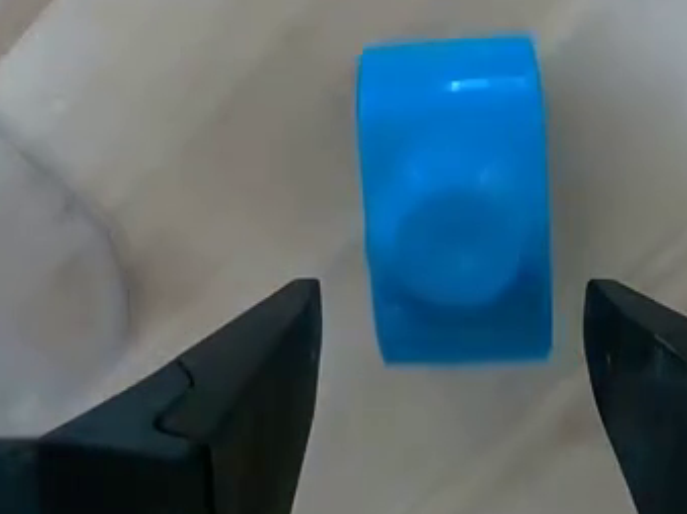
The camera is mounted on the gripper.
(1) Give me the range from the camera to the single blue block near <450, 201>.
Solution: approximately 9.5 centimeters
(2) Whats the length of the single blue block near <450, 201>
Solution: approximately 5.8 centimeters
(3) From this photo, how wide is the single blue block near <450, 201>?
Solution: approximately 2.8 centimeters
